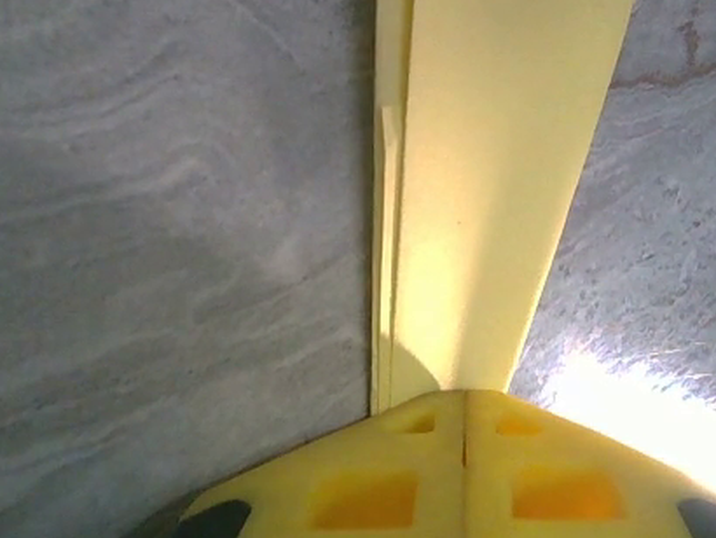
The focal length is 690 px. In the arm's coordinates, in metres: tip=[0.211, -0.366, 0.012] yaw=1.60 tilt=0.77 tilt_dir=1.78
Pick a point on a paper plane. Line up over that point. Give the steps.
Paper plane: at (528, 14)
Going straight down, the gripper lands at: (450, 424)
Gap right in the picture ≈ 0.011 m
Gap up in the picture ≈ 0.055 m
Picture right, in the arm's axes = (cos(yaw), sin(yaw)) = (cos(1.60), sin(1.60)) = (-0.029, 1.000)
Picture up, in the arm's axes = (-sin(yaw), cos(yaw)) = (-1.000, -0.029)
Move = gap right * picture right + gap up * picture up = 0.011 * (-0.029, 1.000) + 0.055 * (-1.000, -0.029) = (-0.055, 0.009) m
Goal = tip + move = (0.211, -0.366) + (-0.055, 0.009) = (0.156, -0.357) m
Length of the move = sqrt((-0.055)^2 + 0.009^2) = 0.056 m
Already lined up (within 0.02 m)? 0.056 >= 0.02, so no
